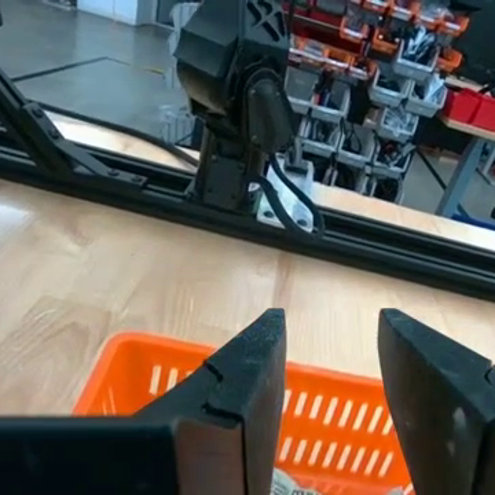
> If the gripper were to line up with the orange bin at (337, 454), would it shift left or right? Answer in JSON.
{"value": "right"}
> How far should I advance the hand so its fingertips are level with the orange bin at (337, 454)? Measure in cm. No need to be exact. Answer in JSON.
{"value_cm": 6}
